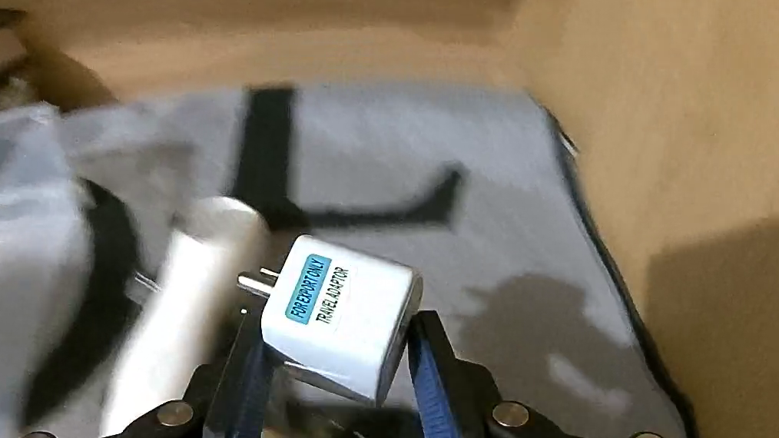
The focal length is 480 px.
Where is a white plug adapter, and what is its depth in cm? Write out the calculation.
Location: (339, 309)
Edges: (270, 295), (403, 341)
Apparent span = √((403 - 270)² + (341 - 295)²) = 141 px
Real span ≈ 3.3 cm
Distance = focal length × real span / apparent span = 480 × 3.3 / 141 = 11.2 cm
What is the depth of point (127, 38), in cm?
36.2
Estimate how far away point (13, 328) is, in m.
0.223
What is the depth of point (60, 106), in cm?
40.0
